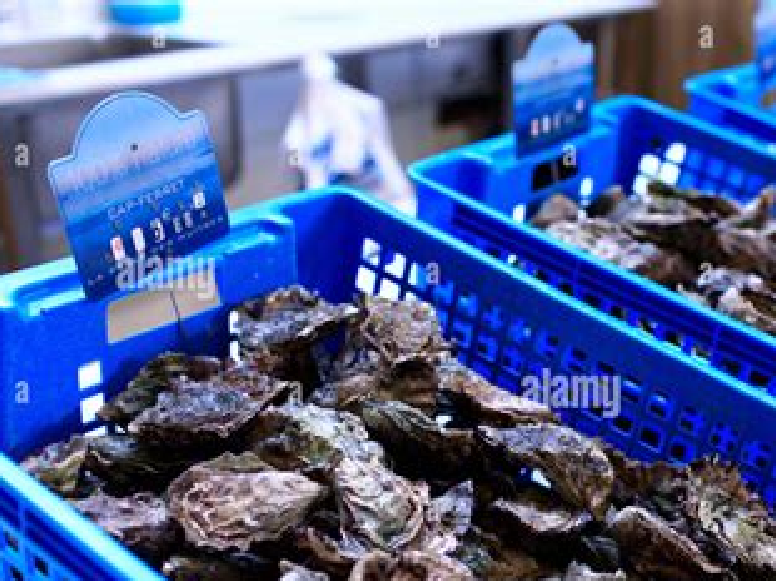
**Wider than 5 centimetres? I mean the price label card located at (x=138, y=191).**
yes

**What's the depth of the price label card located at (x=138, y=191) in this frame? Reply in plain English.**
Depth: 113.2 centimetres.

